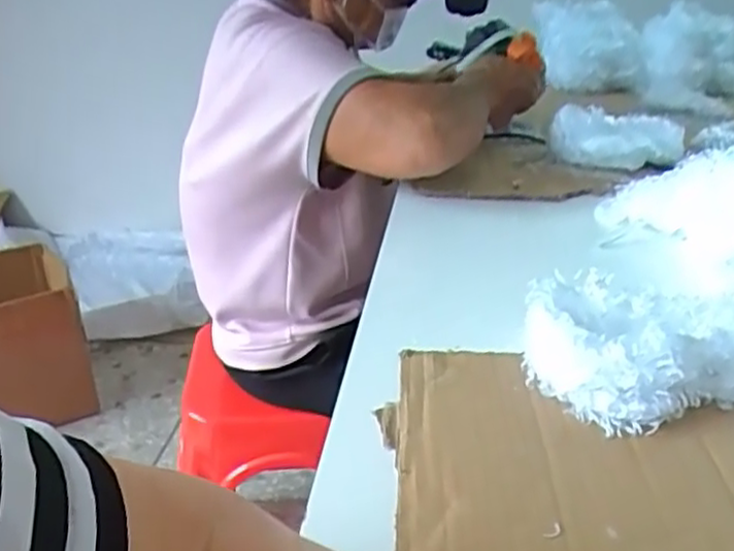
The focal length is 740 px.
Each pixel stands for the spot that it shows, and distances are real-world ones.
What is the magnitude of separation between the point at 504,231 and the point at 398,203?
111 millimetres

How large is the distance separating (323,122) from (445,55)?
92.6 centimetres

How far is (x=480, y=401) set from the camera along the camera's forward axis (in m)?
0.42

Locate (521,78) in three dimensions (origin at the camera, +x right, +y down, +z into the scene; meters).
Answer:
(0.188, -0.240, 0.904)

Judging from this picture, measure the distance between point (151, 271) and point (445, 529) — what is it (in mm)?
2267

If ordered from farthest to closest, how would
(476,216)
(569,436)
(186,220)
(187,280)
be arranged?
1. (187,280)
2. (186,220)
3. (476,216)
4. (569,436)

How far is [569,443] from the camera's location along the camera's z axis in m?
0.39

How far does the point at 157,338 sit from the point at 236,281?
49.69 inches

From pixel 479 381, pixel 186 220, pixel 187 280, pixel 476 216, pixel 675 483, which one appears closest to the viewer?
pixel 675 483

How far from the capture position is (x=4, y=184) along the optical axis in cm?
249.1

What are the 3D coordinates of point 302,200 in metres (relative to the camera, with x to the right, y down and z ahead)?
(-0.071, -0.083, 0.820)

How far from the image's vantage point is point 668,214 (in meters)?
0.65

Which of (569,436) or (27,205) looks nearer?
(569,436)

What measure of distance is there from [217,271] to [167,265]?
1571 millimetres

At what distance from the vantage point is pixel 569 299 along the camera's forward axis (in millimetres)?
461

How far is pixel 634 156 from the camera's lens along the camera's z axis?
811 millimetres

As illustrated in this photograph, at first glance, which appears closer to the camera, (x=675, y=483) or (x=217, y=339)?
(x=675, y=483)

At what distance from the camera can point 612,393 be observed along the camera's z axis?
402 mm

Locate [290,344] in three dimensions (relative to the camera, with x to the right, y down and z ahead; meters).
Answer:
(-0.097, 0.086, 0.930)

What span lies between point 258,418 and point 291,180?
356 millimetres

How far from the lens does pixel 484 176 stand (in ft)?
2.57

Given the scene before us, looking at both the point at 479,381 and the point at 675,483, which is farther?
the point at 479,381

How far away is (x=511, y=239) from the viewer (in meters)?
0.73
